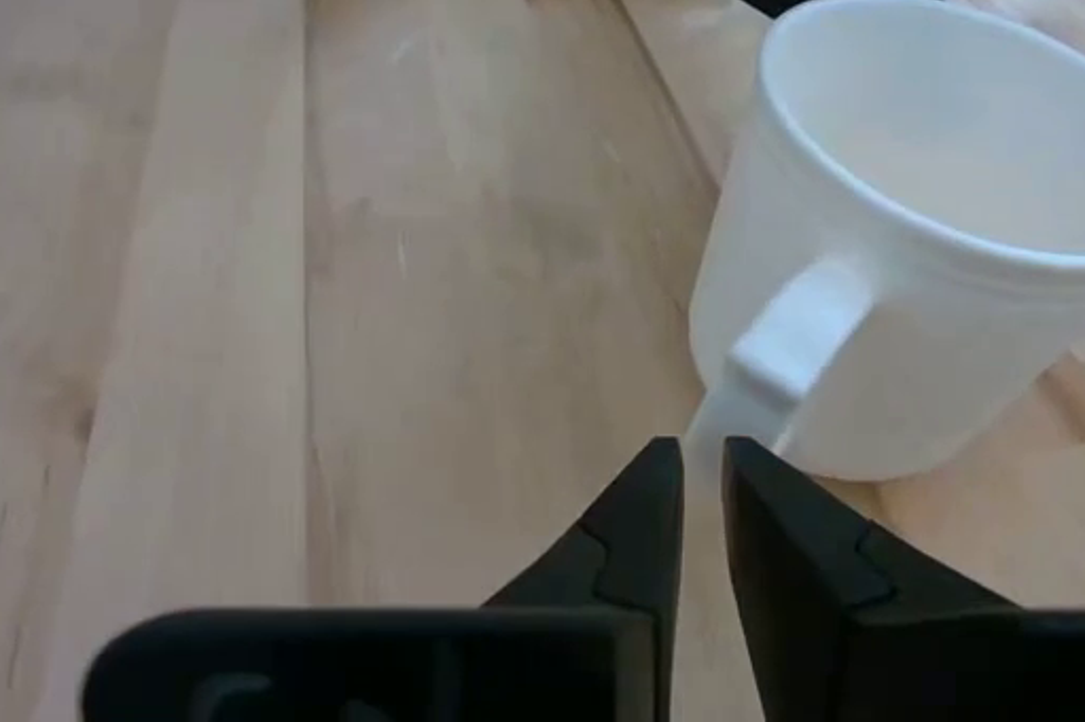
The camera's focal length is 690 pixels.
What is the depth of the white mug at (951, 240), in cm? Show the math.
Real size ~ 11.3 cm
Edge pixels: (887, 477), (1011, 24)
Apparent size = sqrt((1011 - 887)**2 + (477 - 24)**2) = 470 px
Distance = focal length * real size / apparent size = 690 * 11.3 / 470 = 16.6 cm
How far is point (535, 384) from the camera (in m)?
0.186
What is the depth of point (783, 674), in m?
0.078
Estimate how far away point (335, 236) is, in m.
0.206
